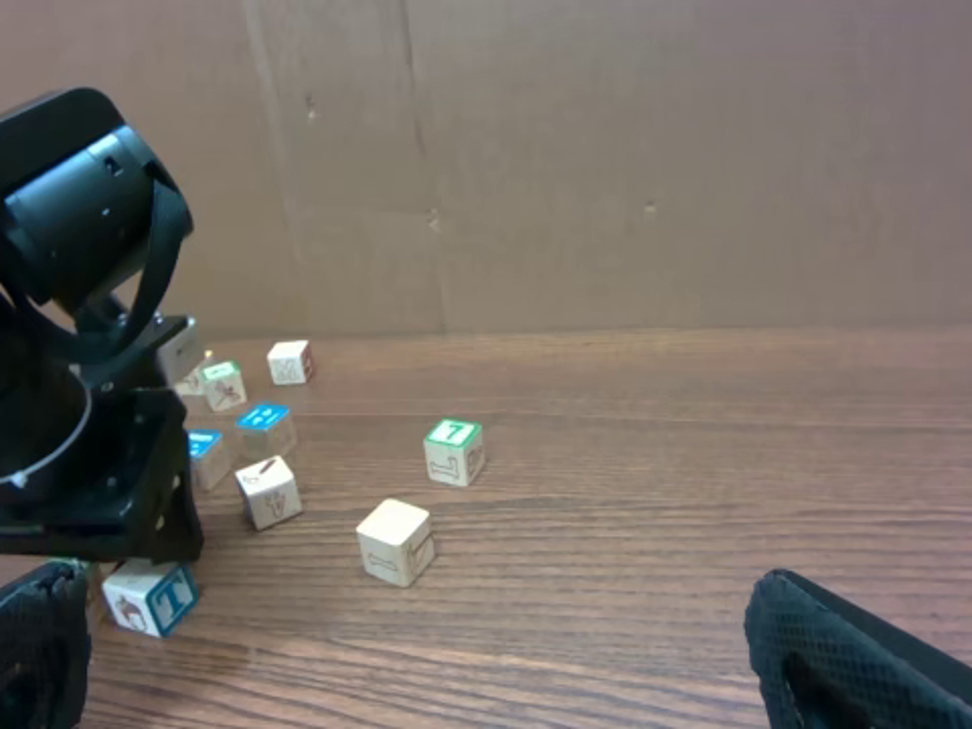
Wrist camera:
How far are the tips of the gripper jaws from the pale cube at (393, 533), in centimetres?

~25.7 centimeters

